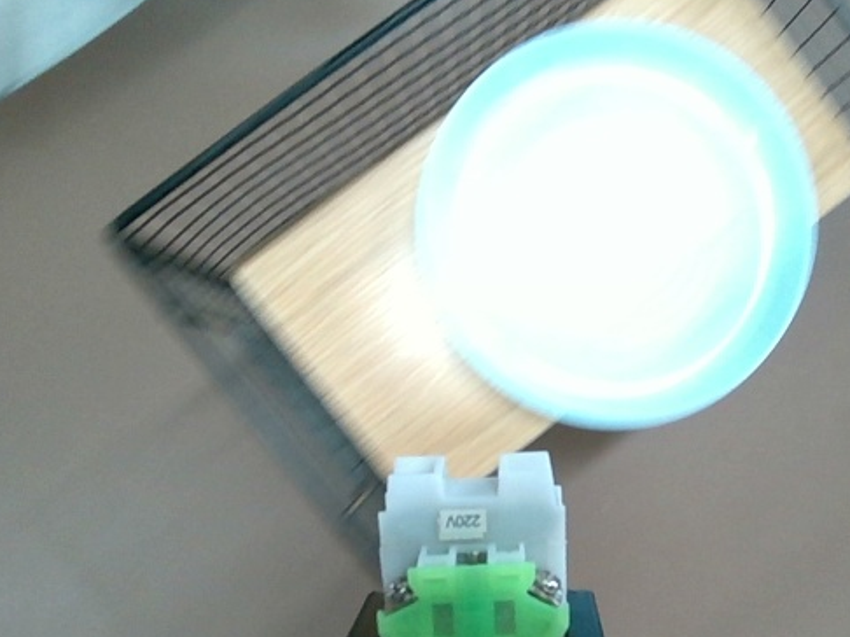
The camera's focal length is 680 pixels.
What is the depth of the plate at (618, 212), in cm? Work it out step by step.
Actual span: about 19.1 cm
Edge pixels: (615, 21), (615, 427)
Apparent span = 427 - 21 = 406 px
Depth = focal length * actual span / apparent span = 680 * 19.1 / 406 = 32.0 cm
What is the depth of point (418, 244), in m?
0.32
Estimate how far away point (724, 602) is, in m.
0.50
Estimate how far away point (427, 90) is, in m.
0.30
